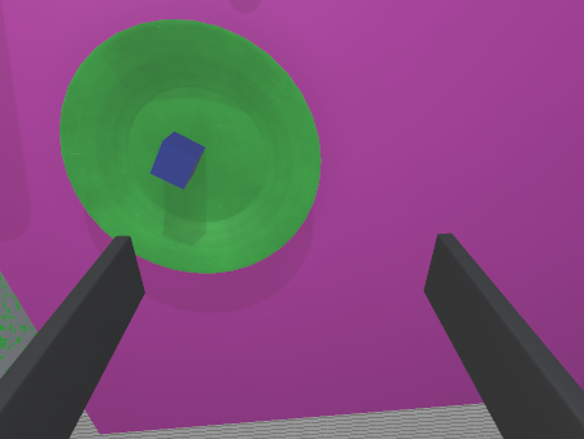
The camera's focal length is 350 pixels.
Please tell me the depth of the plate at (208, 108) as seen from the camera. Reply in plain English.
Roughly 10.5 inches from the viewpoint.
Is it the case that the block at (177, 160) is closer to the camera than the spot at pixel (86, 434)? Answer yes or no.
yes
Given the spot at pixel (379, 48) and the spot at pixel (227, 213), return the one farther from the camera. Reply in plain English.
The spot at pixel (227, 213) lies farther out.
Find out if the spot at pixel (47, 307) is farther than 6 inches from the camera
Answer yes or no.
yes
Which is the far one, the spot at pixel (157, 400) or the spot at pixel (17, 35)? Reply in plain English.
That's the spot at pixel (157, 400).
How far is the plate at (208, 108) away from the block at (177, 160)? Reply in plain English.
Just about 1.9 inches.
Range to the spot at pixel (200, 107)? Reply in plain English.
It's about 10.5 inches away.
